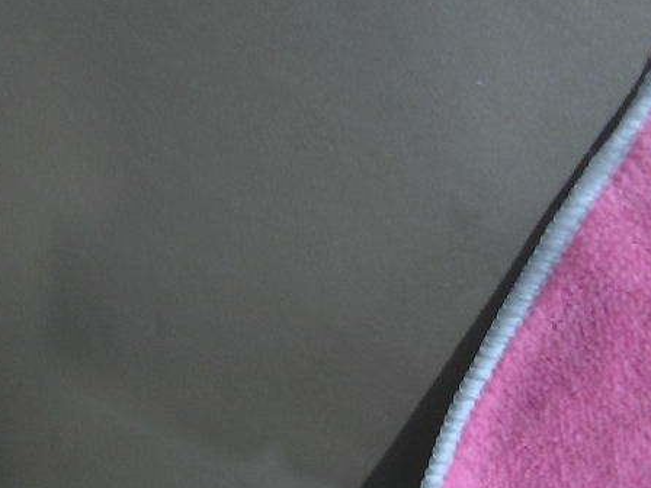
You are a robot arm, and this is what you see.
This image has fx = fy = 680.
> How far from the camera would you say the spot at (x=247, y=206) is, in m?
0.168 m
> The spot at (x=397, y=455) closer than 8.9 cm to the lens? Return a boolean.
false
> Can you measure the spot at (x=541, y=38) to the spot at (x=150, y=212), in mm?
104 mm
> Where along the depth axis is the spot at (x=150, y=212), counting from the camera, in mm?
169 mm
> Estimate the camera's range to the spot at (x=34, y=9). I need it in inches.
6.5 in
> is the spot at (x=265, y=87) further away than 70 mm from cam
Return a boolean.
true
